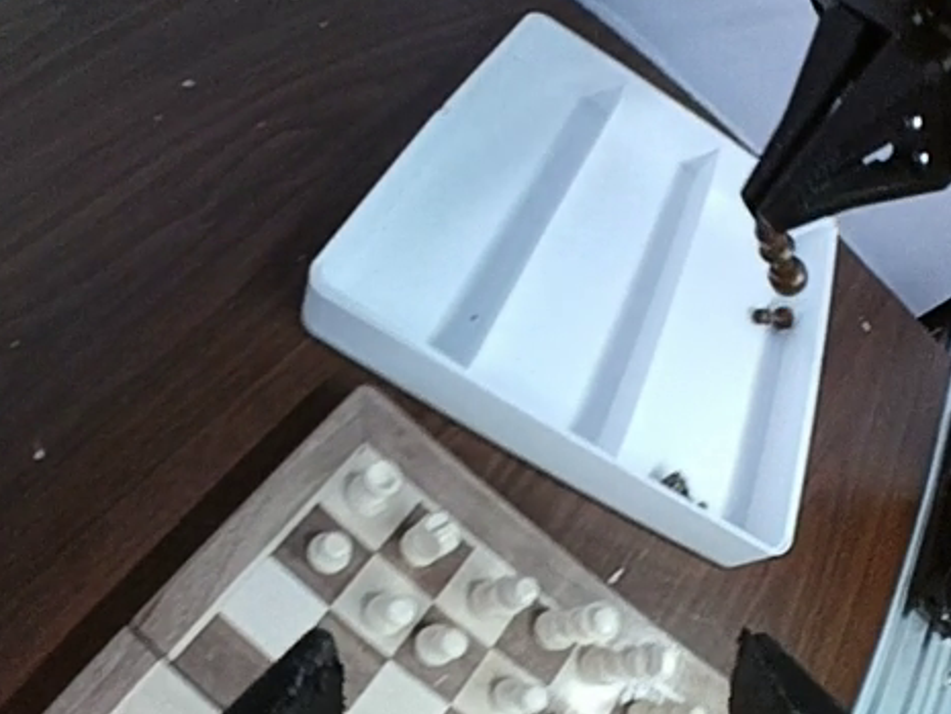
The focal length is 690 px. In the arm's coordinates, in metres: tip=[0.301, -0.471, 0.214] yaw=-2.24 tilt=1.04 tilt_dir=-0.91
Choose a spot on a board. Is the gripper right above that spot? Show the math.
Board: at (242, 600)
Going straight down, the gripper lands at: (362, 680)
Gap right in the picture ≈ -0.048 m
Gap up in the picture ≈ 0.024 m
Picture right, in the arm's axes = (cos(yaw), sin(yaw)) = (cos(-2.24), sin(-2.24)) = (-0.620, -0.784)
Picture up, in the arm's axes = (-sin(yaw), cos(yaw)) = (0.784, -0.620)
Move = gap right × picture right + gap up × picture up = -0.048 × (-0.620, -0.784) + 0.024 × (0.784, -0.620) = (0.049, 0.023) m
Target = tip + move = (0.301, -0.471) + (0.049, 0.023) = (0.350, -0.448) m
Length of the move = √(0.049² + 0.023²) = 0.054 m
Lined up (within 0.02 m)? 0.054 ≥ 0.02, so no
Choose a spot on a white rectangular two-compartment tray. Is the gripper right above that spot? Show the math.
White rectangular two-compartment tray: at (551, 273)
Going straight down, the gripper lands at: (362, 680)
Gap right in the picture ≈ 0.084 m
Gap up in the picture ≈ 0.221 m
Picture right, in the arm's axes = (cos(yaw), sin(yaw)) = (cos(-2.24), sin(-2.24)) = (-0.620, -0.784)
Picture up, in the arm's axes = (-sin(yaw), cos(yaw)) = (0.784, -0.620)
Move = gap right × picture right + gap up × picture up = 0.084 × (-0.620, -0.784) + 0.221 × (0.784, -0.620) = (0.121, -0.203) m
Target = tip + move = (0.301, -0.471) + (0.121, -0.203) = (0.422, -0.674) m
Length of the move = √(0.121² + (-0.203)²) = 0.236 m
Lined up (within 0.02 m)? 0.236 ≥ 0.02, so no
